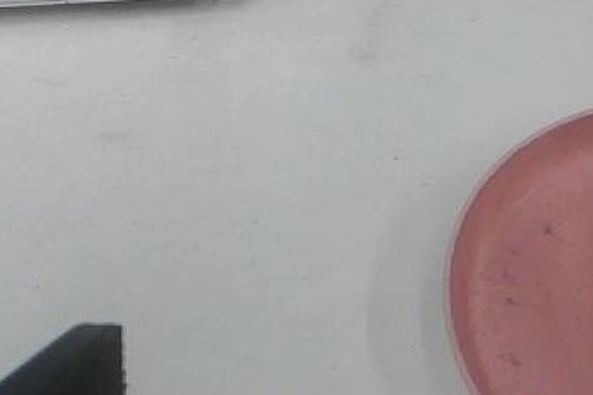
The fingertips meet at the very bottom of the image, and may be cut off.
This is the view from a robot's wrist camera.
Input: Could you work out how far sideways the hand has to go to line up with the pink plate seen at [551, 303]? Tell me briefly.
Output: It's 7.9 cm to the right.
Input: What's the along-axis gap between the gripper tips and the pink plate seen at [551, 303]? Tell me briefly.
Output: It's 23.9 cm.
